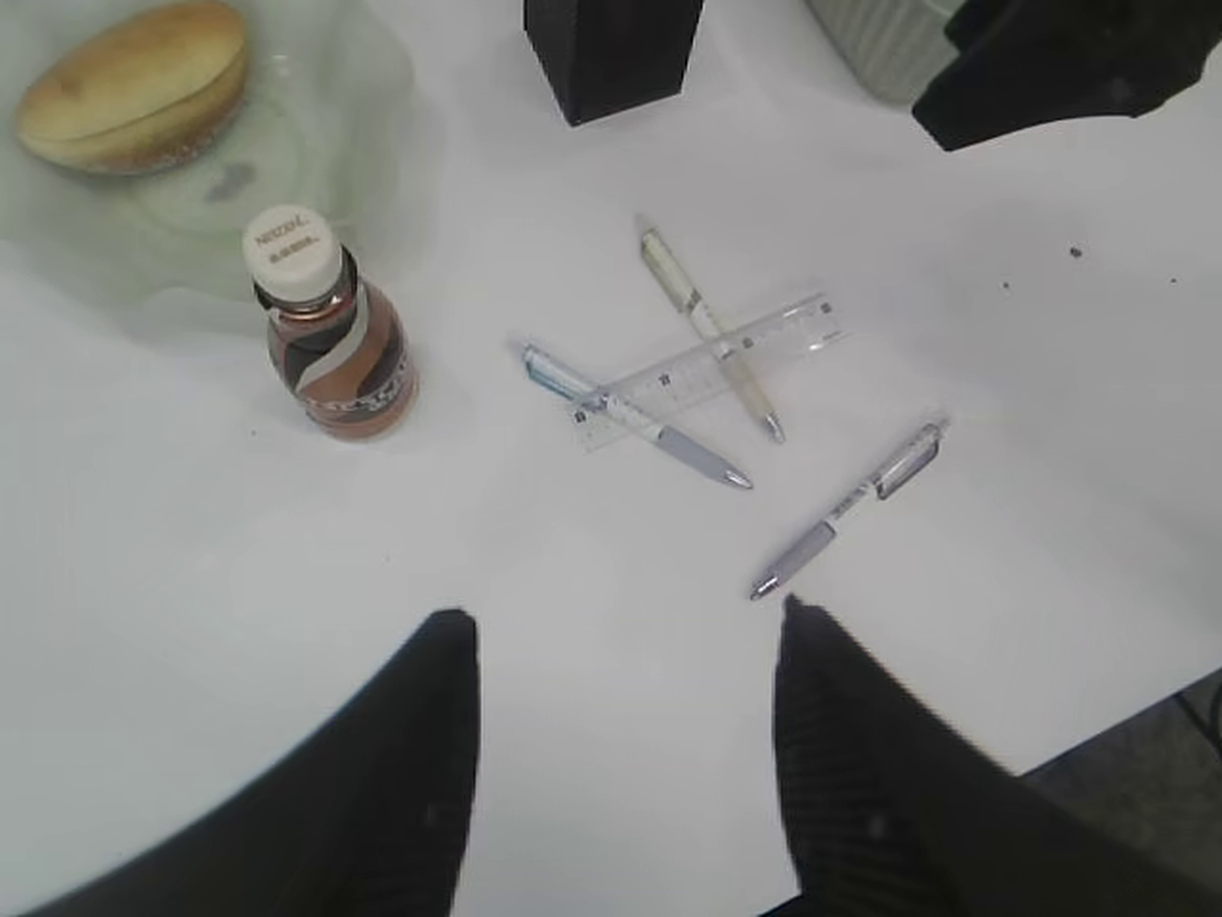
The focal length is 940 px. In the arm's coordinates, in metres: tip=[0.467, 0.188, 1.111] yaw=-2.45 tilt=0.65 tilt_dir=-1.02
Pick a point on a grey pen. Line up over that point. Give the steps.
Grey pen: at (562, 381)
Going straight down, the gripper lands at: (540, 684)
Error right in the picture ≈ 0.007 m
Error up in the picture ≈ 0.155 m
Picture right, in the arm's axes = (cos(yaw), sin(yaw)) = (cos(-2.45), sin(-2.45)) = (-0.770, -0.638)
Picture up, in the arm's axes = (-sin(yaw), cos(yaw)) = (0.638, -0.770)
Move = error right * picture right + error up * picture up = 0.007 * (-0.770, -0.638) + 0.155 * (0.638, -0.770) = (0.093, -0.124) m
New position = tip + move = (0.467, 0.188) + (0.093, -0.124) = (0.560, 0.064) m
Length of the move = sqrt(0.093^2 + (-0.124)^2) = 0.155 m
Lined up before the move (within 0.02 m)? 0.155 >= 0.02, so no
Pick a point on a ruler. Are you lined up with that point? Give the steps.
Ruler: at (799, 329)
Going straight down, the gripper lands at: (540, 684)
Error right in the picture ≈ 0.137 m
Error up in the picture ≈ 0.190 m
Picture right, in the arm's axes = (cos(yaw), sin(yaw)) = (cos(-2.45), sin(-2.45)) = (-0.770, -0.638)
Picture up, in the arm's axes = (-sin(yaw), cos(yaw)) = (0.638, -0.770)
Move = error right * picture right + error up * picture up = 0.137 * (-0.770, -0.638) + 0.190 * (0.638, -0.770) = (0.016, -0.234) m
New position = tip + move = (0.467, 0.188) + (0.016, -0.234) = (0.483, -0.046) m
Length of the move = sqrt(0.016^2 + (-0.234)^2) = 0.235 m
Lined up (within 0.02 m)? 0.235 >= 0.02, so no
